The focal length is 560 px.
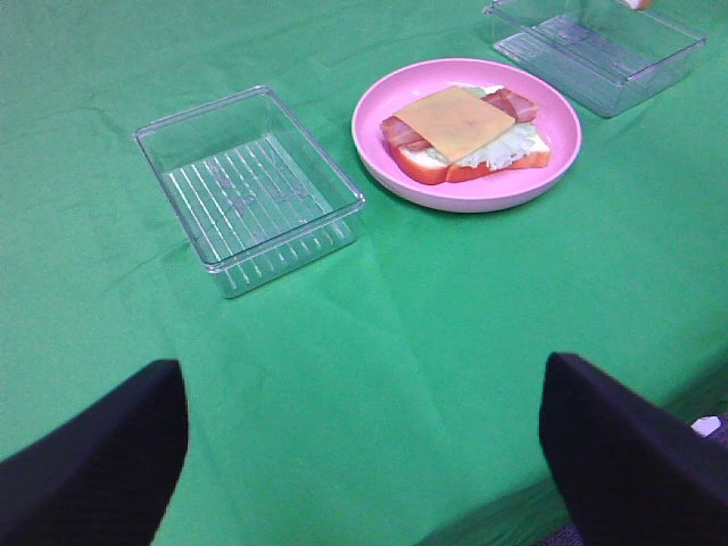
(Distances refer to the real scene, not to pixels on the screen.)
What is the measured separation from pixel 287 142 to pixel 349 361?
0.781ft

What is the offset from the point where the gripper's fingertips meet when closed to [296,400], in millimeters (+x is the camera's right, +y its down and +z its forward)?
(-45, 72, 262)

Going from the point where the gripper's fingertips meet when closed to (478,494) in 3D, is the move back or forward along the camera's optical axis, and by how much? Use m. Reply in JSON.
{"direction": "forward", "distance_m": 0.224}

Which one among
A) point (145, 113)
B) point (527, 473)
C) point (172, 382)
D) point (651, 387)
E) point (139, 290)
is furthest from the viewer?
point (145, 113)

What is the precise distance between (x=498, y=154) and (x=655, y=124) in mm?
183

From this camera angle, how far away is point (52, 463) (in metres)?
0.078

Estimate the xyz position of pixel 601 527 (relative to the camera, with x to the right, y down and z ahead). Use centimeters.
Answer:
(4.1, 4.8, 9.7)

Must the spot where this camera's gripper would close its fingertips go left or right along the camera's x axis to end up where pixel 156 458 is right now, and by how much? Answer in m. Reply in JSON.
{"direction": "left", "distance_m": 0.038}

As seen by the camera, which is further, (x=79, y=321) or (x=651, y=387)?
(x=79, y=321)

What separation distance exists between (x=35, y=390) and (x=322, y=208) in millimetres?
256

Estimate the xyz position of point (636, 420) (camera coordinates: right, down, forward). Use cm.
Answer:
(4.3, 2.7, 8.9)

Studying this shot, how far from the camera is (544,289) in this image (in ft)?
1.437

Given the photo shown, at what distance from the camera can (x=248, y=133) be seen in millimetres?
563

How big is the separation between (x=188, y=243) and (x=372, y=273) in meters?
0.161

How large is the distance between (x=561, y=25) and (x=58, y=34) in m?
0.628

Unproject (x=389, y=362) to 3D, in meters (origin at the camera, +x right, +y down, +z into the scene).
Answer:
(0.020, 0.082, 0.400)

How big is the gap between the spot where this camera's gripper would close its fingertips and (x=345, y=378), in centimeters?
27.9

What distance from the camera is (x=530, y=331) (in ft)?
1.357

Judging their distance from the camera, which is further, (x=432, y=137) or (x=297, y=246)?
(x=432, y=137)

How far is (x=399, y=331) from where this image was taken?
417 millimetres

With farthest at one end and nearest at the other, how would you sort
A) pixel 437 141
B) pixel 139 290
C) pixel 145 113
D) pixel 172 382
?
pixel 145 113 → pixel 437 141 → pixel 139 290 → pixel 172 382

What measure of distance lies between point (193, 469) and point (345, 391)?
0.351 feet

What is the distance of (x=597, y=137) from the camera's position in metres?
0.554

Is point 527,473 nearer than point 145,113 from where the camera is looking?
Yes

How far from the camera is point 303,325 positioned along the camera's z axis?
422 millimetres

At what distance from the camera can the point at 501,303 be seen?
1.413ft

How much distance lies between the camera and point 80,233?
0.491 metres
